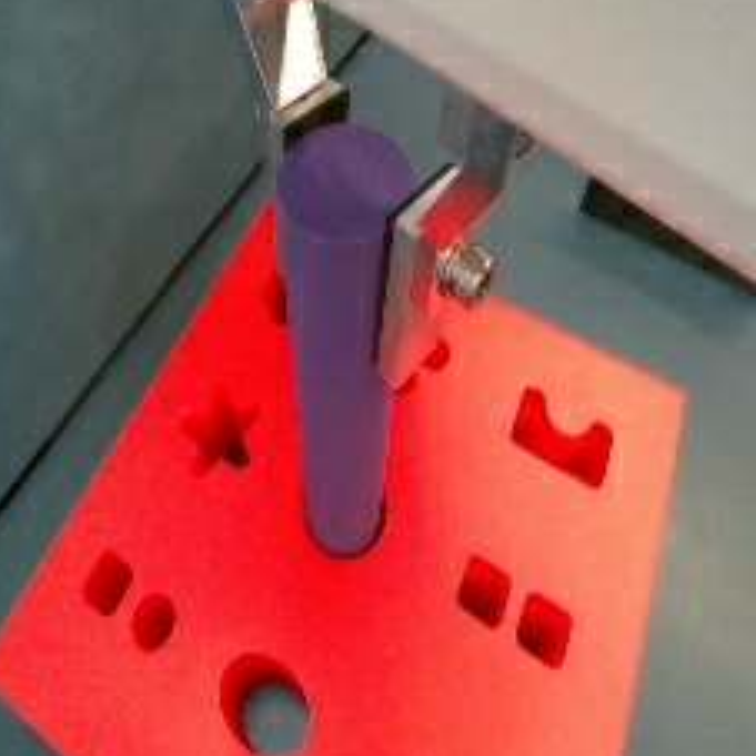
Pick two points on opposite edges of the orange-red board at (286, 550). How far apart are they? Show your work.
Physical size ≈ 23.3 cm
Edges: (98, 478), (635, 685)
Size in the image = √((635 - 98)² + (685 - 478)²) = 576 px
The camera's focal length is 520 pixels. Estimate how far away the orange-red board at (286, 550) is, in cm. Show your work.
Distance from the camera = focal length · physical size / size in the image = 520 · 23.3 / 576 = 21.0 cm
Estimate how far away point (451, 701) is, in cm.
19.6
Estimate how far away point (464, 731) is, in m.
0.192
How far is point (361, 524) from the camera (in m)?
0.205
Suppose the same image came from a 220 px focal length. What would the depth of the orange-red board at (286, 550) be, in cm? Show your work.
Distance from the camera = focal length · physical size / size in the image = 220 · 23.3 / 576 = 8.9 cm
